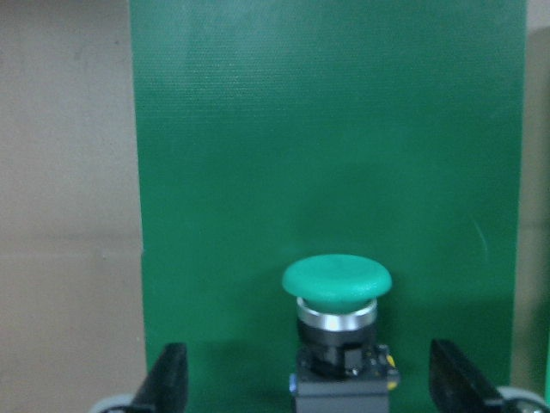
need distance the spot at column 38, row 371 to the button at column 337, row 292
Measure in centimeters. Answer: approximately 21.0 centimetres
Compute the norm of the vector from the spot at column 333, row 75 to the spot at column 86, row 237. Measure in centimeters. Answer: approximately 17.3 centimetres
For this image, is the button at column 337, row 292 less than 30 centimetres away from the camera? Yes or no? Answer: yes
please estimate depth for the spot at column 200, row 399
Measure in centimeters. Answer: approximately 16.2 centimetres
Tell me the distance between the camera and the spot at column 149, row 97. Measure in centimeters. Answer: approximately 14.8 centimetres
The spot at column 38, row 371: less than 20 centimetres from camera? Yes or no? Answer: no
